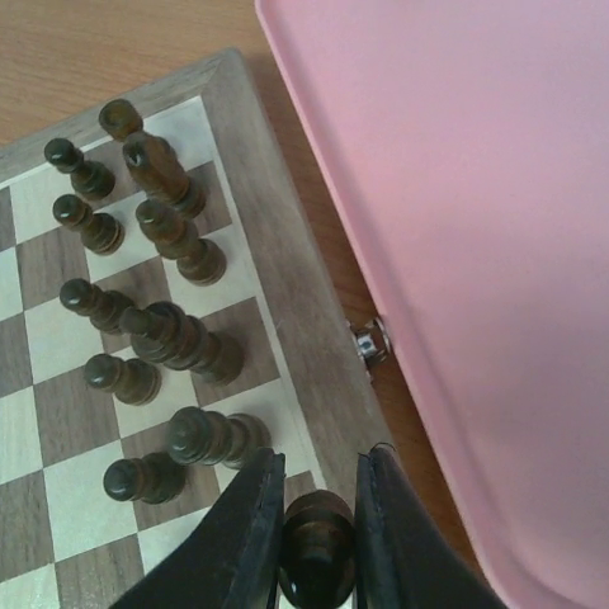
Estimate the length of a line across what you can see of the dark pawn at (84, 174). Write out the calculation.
Physical size: about 2.8 cm
Edges: (48, 144), (108, 193)
Size in pixels = sqrt((108 - 48)^2 + (193 - 144)^2) = 77 px
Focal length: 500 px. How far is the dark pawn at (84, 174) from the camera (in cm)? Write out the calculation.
Distance from the camera = focal length * physical size / size in pixels = 500 * 2.8 / 77 = 18.2 cm
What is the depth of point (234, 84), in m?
0.21
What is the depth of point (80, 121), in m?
0.22
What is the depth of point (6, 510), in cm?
16.9
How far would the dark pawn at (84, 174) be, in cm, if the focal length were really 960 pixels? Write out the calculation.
Distance from the camera = focal length * physical size / size in pixels = 960 * 2.8 / 77 = 34.9 cm
